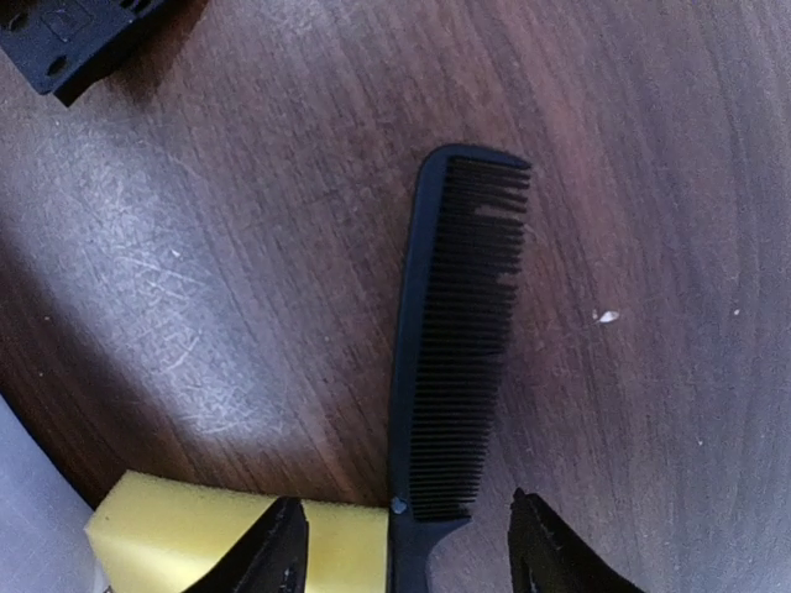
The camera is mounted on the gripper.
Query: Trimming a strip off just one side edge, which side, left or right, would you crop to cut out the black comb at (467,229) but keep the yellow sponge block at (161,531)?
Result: Right.
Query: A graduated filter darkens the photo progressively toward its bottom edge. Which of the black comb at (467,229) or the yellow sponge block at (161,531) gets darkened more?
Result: The yellow sponge block.
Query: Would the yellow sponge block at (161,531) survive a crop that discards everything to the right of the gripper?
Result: Yes.
